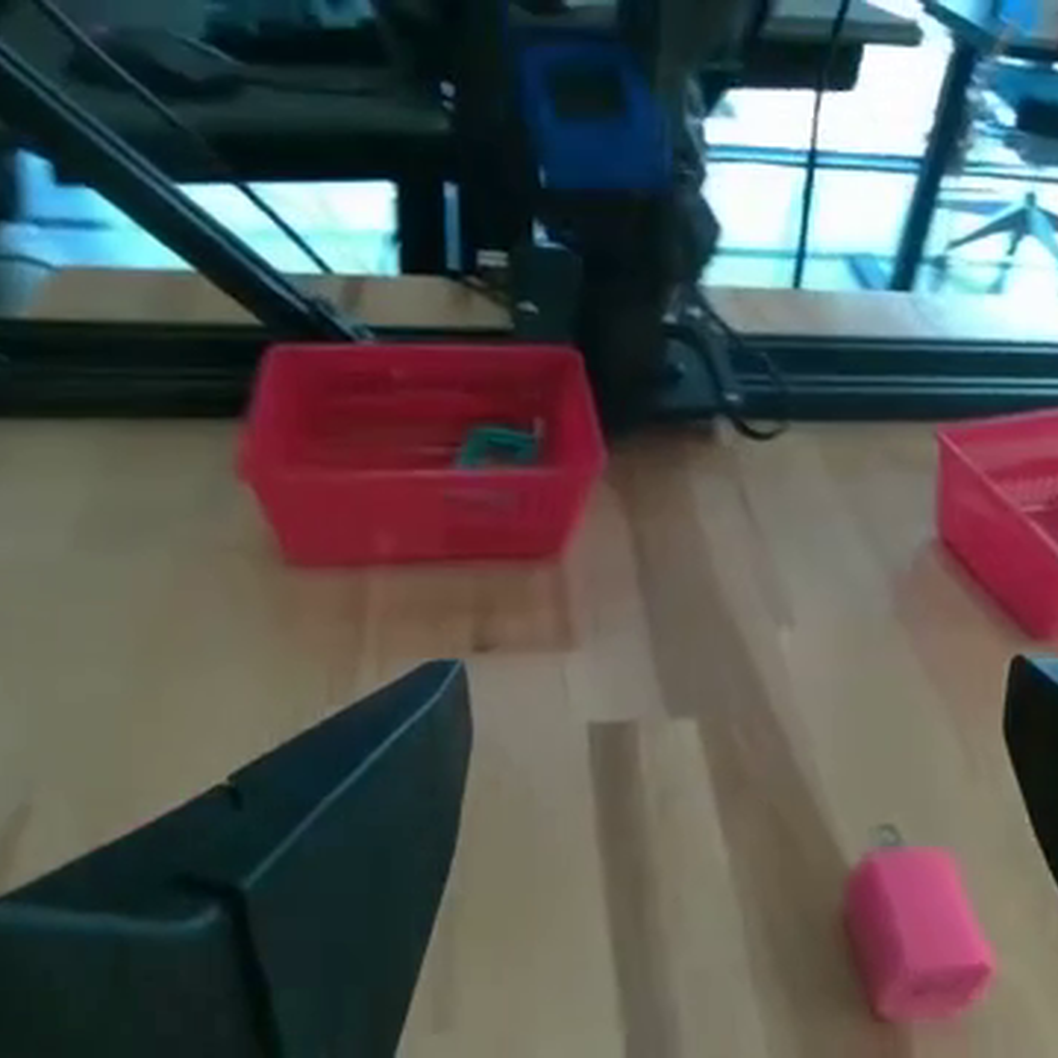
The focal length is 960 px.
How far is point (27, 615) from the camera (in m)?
0.386
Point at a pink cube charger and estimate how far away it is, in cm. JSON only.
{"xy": [921, 944], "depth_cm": 28.2}
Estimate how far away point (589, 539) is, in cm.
46.4
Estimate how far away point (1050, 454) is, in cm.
50.8
